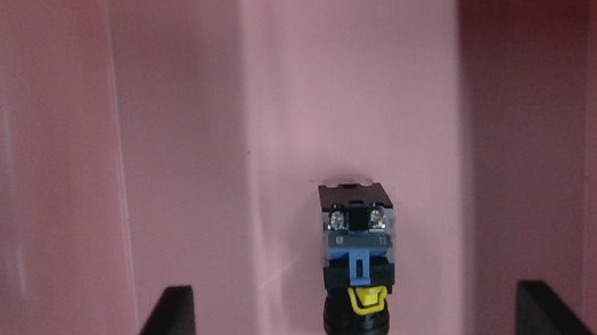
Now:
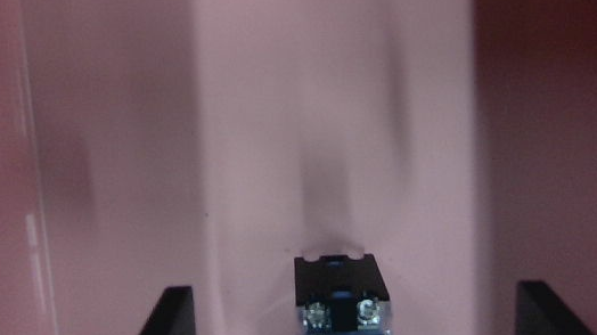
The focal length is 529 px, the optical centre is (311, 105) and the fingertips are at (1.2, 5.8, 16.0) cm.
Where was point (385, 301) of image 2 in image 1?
[390, 209]
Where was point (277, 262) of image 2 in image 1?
[304, 191]
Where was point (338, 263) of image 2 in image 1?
[353, 188]
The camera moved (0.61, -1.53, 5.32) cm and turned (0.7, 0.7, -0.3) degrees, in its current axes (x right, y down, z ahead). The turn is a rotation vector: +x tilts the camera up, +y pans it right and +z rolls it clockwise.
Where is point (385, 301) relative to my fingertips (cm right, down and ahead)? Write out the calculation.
Match in image 1: (390, 209)
Lens distortion: small
Without the rotation = (390, 209) rotated by (-0.7, -0.7, 0.3) degrees = (383, 216)
Disparity in y = 216 - 301 = -85 px
Pixels from centre = 216 - 105 = 111 px
Depth = (focal length * move down - pixels from centre * move ahead) / disparity = (529 * (-1.53) - 111 * 5.32) / (-85) = (-809.37 - 590.52) / (-85) = -1399.89 / (-85) = 16.5 cm
Right of the camera = (x - centre x) * depth / focal length = (385 - 311) * 16.5 / 529 = 2.3 cm
Down from the camera = (y - centre y) * depth / focal length = (301 - 105) * 16.5 / 529 = 6.1 cm
Offset = (right, down, depth) - fingertips = (2.3, 6.1, 16.5) - (1.2, 5.8, 16.0) = (1.1, 0.3, 0.5) cm
Between the fingers? yes
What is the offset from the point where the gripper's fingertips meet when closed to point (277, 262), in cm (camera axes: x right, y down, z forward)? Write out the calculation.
Match in image 1: (304, 191)
Lens distortion: small
Without the rotation = (304, 191) rotated by (-0.7, -0.7, 0.3) degrees = (297, 198)
Disparity in y = 198 - 262 = -64 px
Pixels from centre = 198 - 105 = 93 px
Depth = (focal length * move down - pixels from centre * move ahead) / disparity = (529 * (-1.53) - 93 * 5.32) / (-64) = (-809.37 - 494.76) / (-64) = -1304.13 / (-64) = 20.4 cm
Right of the camera = (x - centre x) * depth / focal length = (277 - 311) * 20.4 / 529 = -1.3 cm
Down from the camera = (y - centre y) * depth / focal length = (262 - 105) * 20.4 / 529 = 6.1 cm
Offset = (right, down, depth) - fingertips = (-1.3, 6.1, 20.4) - (1.2, 5.8, 16.0) = (-2.5, 0.3, 4.4) cm
Between the fingers? no
